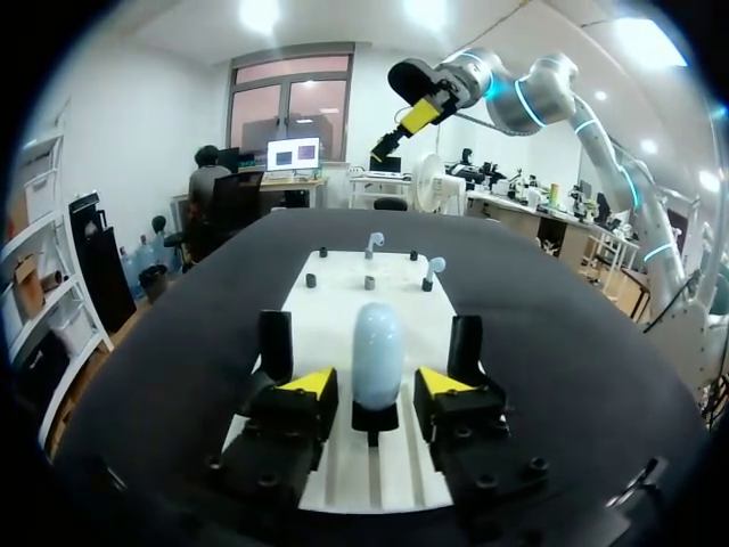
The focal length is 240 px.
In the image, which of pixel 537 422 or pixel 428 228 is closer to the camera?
pixel 537 422

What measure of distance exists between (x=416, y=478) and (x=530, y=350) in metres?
0.147

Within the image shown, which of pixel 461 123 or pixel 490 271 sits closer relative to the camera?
pixel 490 271

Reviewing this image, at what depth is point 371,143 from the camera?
2.373 meters

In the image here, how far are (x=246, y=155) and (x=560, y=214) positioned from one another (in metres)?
3.301

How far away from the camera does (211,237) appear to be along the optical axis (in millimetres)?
1404

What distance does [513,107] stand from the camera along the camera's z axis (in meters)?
0.284

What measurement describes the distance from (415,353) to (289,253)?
24.5 cm

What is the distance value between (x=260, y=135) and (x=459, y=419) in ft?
10.765

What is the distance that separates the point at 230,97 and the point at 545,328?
3.704 meters

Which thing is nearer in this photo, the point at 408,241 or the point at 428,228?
the point at 408,241

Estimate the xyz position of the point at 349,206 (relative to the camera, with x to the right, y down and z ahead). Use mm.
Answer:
(-267, -733, 2364)

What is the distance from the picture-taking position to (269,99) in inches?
84.80

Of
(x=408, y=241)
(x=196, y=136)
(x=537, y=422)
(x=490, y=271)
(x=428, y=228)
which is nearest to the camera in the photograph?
(x=537, y=422)

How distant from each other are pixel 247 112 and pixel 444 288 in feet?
11.013

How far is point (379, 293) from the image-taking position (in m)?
0.236

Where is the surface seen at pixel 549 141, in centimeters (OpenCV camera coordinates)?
(239.8, -188.1, 223.4)

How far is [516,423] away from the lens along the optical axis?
0.109 m

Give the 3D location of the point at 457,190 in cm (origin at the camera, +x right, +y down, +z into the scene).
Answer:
(40.8, -43.7, 108.9)

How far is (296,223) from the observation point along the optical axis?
0.486m

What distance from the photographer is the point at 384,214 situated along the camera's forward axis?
23.66 inches

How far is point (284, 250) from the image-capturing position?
0.345m

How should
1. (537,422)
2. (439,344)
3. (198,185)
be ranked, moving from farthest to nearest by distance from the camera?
(198,185)
(439,344)
(537,422)
